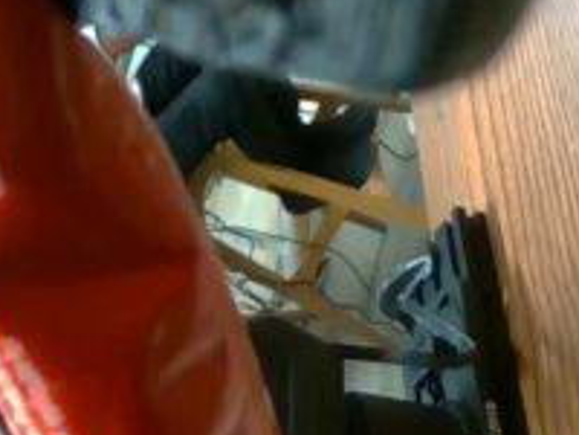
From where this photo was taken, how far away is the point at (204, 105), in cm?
195.4
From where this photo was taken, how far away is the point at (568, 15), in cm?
51.2
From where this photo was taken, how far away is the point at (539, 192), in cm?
49.8
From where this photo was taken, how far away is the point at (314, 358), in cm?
40.1
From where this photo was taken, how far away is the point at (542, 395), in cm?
45.1
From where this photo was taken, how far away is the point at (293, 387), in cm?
38.6
